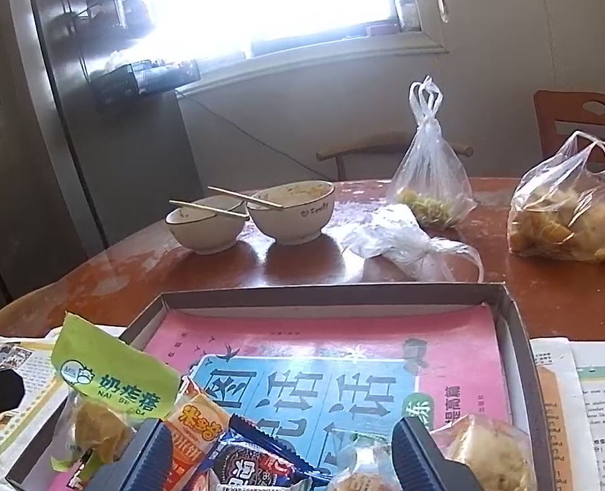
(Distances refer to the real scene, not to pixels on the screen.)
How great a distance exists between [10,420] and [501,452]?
405 millimetres

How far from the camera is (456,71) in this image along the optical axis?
45.77 inches

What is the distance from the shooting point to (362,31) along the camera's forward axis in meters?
1.26

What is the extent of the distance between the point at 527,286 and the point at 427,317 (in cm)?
13.5

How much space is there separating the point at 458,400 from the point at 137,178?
106.7 cm

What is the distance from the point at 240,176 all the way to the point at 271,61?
0.44 meters

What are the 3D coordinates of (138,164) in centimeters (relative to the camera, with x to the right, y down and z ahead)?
(-47.0, -25.0, 110.5)

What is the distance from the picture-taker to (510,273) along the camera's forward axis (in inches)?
15.13

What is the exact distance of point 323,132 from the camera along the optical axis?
136.2 centimetres

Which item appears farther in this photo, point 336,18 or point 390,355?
point 336,18

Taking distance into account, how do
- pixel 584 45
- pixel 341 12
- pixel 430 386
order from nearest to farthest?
1. pixel 430 386
2. pixel 584 45
3. pixel 341 12

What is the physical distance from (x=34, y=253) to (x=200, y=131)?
0.74 meters

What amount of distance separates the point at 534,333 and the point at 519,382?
3.46 inches

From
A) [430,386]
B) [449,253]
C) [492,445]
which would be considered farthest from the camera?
[449,253]

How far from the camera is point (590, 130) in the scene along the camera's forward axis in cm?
99.7

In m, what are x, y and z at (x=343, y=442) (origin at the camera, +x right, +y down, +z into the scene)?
(0.026, 0.116, 0.221)

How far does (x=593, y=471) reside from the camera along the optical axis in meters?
0.16

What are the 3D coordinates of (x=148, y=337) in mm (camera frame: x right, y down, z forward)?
(-141, 81, 345)

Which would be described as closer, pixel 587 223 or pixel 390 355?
pixel 390 355

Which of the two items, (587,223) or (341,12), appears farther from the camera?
(341,12)

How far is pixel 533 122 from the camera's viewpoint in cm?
114.9

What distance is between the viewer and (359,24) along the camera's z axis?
1.25 meters

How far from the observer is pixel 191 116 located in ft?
4.62
